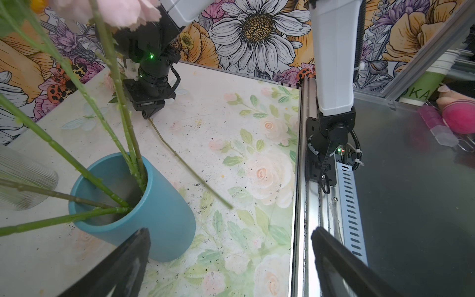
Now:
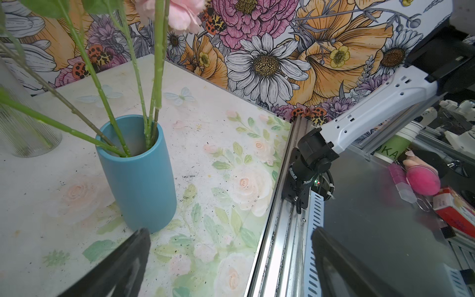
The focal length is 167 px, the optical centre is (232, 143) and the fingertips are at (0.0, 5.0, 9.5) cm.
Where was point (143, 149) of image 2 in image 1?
[138, 190]
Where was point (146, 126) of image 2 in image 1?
[131, 164]
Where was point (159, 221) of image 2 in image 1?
[182, 242]
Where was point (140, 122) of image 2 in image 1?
[121, 162]
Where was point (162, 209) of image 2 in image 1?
[182, 228]
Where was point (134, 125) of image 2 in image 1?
[115, 168]
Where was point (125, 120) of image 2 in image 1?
[101, 166]
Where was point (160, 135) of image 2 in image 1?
[149, 169]
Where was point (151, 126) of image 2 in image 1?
[136, 163]
